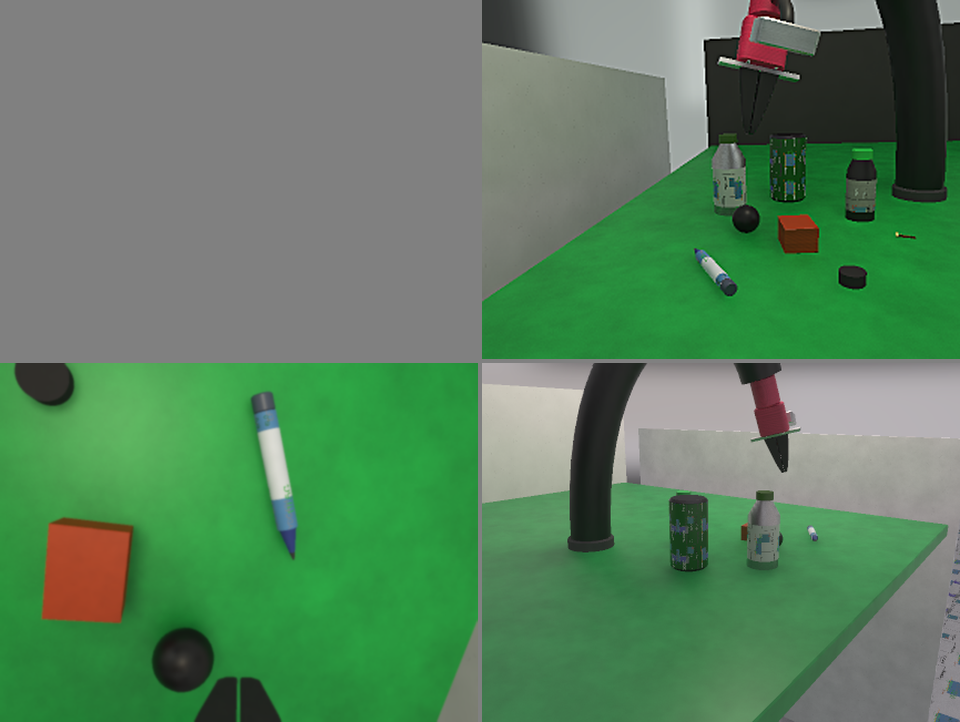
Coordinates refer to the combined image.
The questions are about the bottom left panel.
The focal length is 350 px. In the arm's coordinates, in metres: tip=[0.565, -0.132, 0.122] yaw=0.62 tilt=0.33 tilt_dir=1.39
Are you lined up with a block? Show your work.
Block: pixel (86, 571)
Going straight down, the gripper lands at: (189, 561)
Error right in the picture ≈ -0.059 m
Error up in the picture ≈ 0.005 m (measured in the arm's xy plane; from this camera angle, the point appears below the landing spot)
Picture right, in the arm's axes = (cos(yaw), sin(yaw)) = (cos(0.62), sin(0.62)) = (0.814, 0.581)
Picture up, in the arm's axes = (-sin(yaw), cos(yaw)) = (-0.581, 0.814)
Move = error right × picture right + error up × picture up = -0.059 × (0.814, 0.581) + 0.005 × (-0.581, 0.814) = (-0.051, -0.030) m
Target = tip + move = (0.565, -0.132) + (-0.051, -0.030) = (0.514, -0.162) m
Length of the move = √((-0.051)² + (-0.030)²) = 0.059 m
Lined up (within 0.02 m)? 0.059 ≥ 0.02, so no
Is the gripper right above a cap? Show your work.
Cap: pixel (46, 382)
Going straight down, the gripper lands at: (189, 561)
Error right in the picture ≈ -0.077 m
Error up in the picture ≈ 0.106 m
Picture right, in the arm's axes = (cos(yaw), sin(yaw)) = (cos(0.62), sin(0.62)) = (0.814, 0.581)
Picture up, in the arm's axes = (-sin(yaw), cos(yaw)) = (-0.581, 0.814)
Move = error right × picture right + error up × picture up = -0.077 × (0.814, 0.581) + 0.106 × (-0.581, 0.814) = (-0.124, 0.042) m
Target = tip + move = (0.565, -0.132) + (-0.124, 0.042) = (0.441, -0.090) m
Length of the move = √((-0.124)² + 0.042²) = 0.131 m
Lined up (within 0.02 m)? 0.131 ≥ 0.02, so no
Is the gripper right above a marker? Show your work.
Marker: pixel (276, 466)
Going straight down, the gripper lands at: (189, 561)
Error right in the picture ≈ 0.055 m
Error up in the picture ≈ 0.064 m
Picture right, in the arm's axes = (cos(yaw), sin(yaw)) = (cos(0.62), sin(0.62)) = (0.814, 0.581)
Picture up, in the arm's axes = (-sin(yaw), cos(yaw)) = (-0.581, 0.814)
Move = error right × picture right + error up × picture up = 0.055 × (0.814, 0.581) + 0.064 × (-0.581, 0.814) = (0.008, 0.084) m
Target = tip + move = (0.565, -0.132) + (0.008, 0.084) = (0.573, -0.048) m
Length of the move = √(0.008² + 0.084²) = 0.084 m
Lined up (within 0.02 m)? 0.084 ≥ 0.02, so no
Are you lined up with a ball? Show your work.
Ball: pixel (182, 659)
Going straight down, the gripper lands at: (189, 561)
Error right in the picture ≈ -0.008 m
Error up in the picture ≈ -0.049 m
Picture right, in the arm's axes = (cos(yaw), sin(yaw)) = (cos(0.62), sin(0.62)) = (0.814, 0.581)
Picture up, in the arm's axes = (-sin(yaw), cos(yaw)) = (-0.581, 0.814)
Move = error right × picture right + error up × picture up = -0.008 × (0.814, 0.581) + (-0.049) × (-0.581, 0.814) = (0.022, -0.045) m
Target = tip + move = (0.565, -0.132) + (0.022, -0.045) = (0.587, -0.177) m
Length of the move = √(0.022² + (-0.045)²) = 0.050 m
Lined up (within 0.02 m)? 0.050 ≥ 0.02, so no
